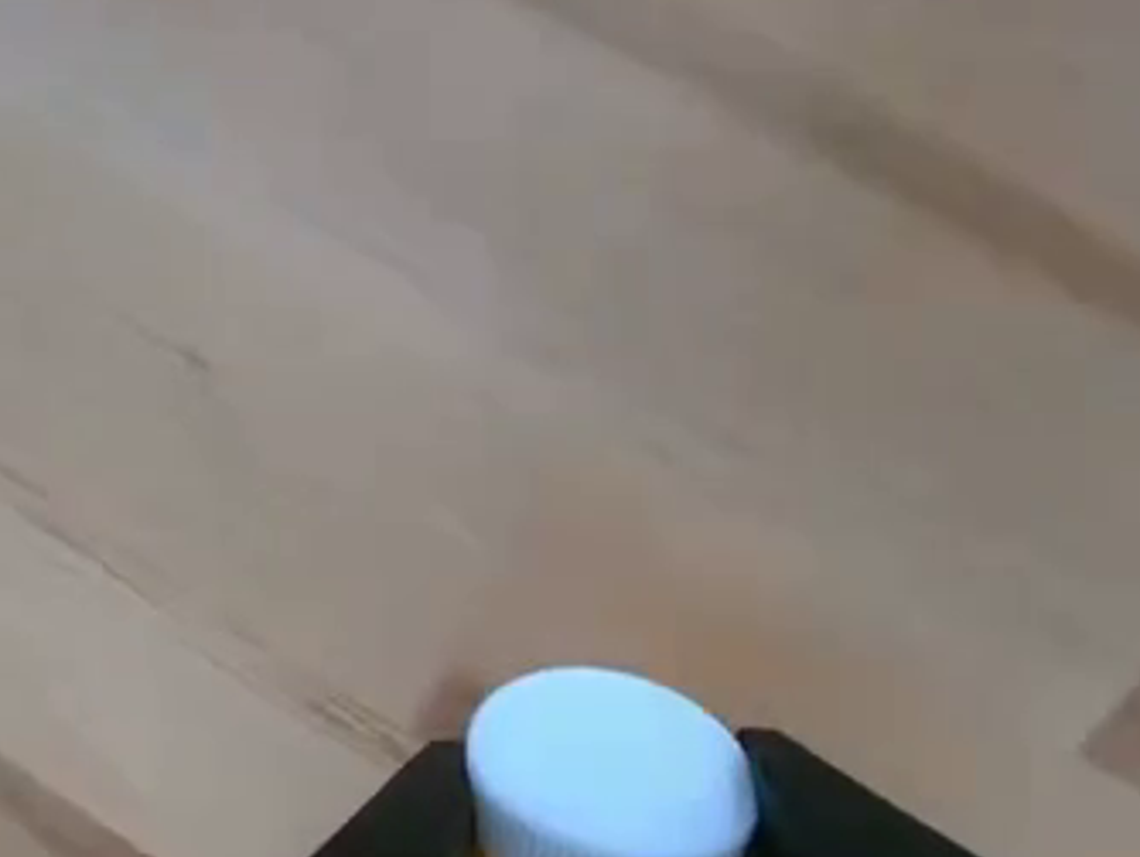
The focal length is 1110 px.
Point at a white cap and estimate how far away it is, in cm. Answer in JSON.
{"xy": [609, 773], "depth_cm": 9.4}
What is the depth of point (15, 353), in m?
0.145
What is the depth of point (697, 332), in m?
0.116
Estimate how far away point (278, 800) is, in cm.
15.5
